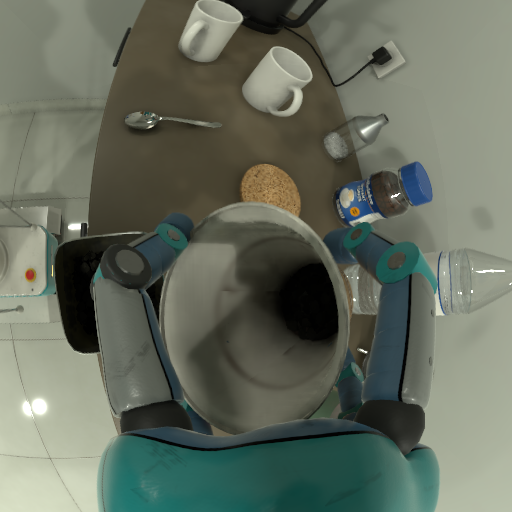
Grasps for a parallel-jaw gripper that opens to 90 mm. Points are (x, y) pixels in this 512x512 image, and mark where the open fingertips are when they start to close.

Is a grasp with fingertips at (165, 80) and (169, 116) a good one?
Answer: No

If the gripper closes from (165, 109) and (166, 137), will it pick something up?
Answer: Yes

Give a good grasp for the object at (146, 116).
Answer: [[167, 114], [167, 131]]

